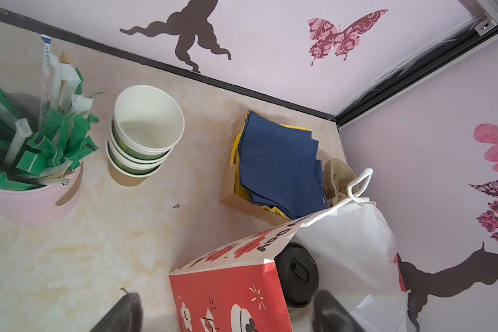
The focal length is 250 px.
> Would shifting the gripper to the left, as the camera sees it, shrink its sideways misalignment with the pink cup at pixel <33, 198>?
Yes.
> If a hook dragged the pink cup at pixel <33, 198> horizontally until it reached the nearer side edge of the picture, would it move right or left?
Left.
